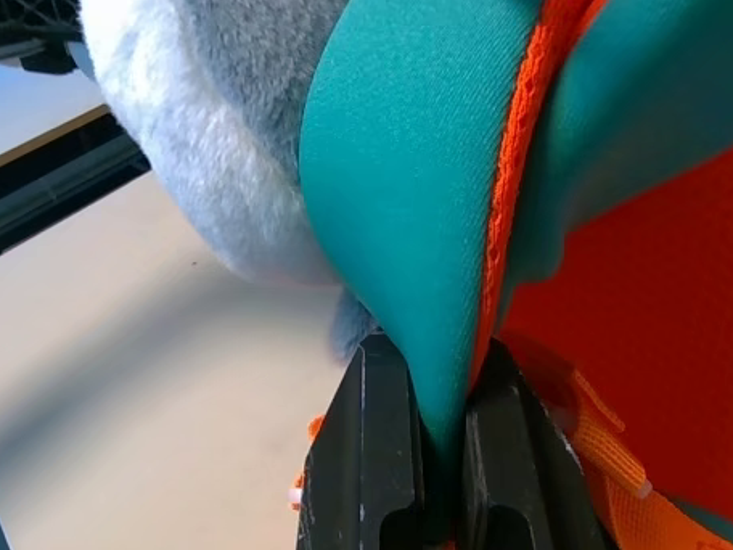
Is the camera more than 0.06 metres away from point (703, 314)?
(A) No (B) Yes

(B)

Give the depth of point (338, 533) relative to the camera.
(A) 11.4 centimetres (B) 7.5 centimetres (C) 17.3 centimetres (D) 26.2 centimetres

(B)

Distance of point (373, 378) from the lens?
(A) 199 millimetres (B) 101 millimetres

(B)

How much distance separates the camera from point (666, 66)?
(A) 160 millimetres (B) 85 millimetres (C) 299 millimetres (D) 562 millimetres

(B)

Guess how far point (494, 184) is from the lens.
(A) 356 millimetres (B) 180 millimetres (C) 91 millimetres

(C)

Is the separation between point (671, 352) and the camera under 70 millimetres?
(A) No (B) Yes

(A)

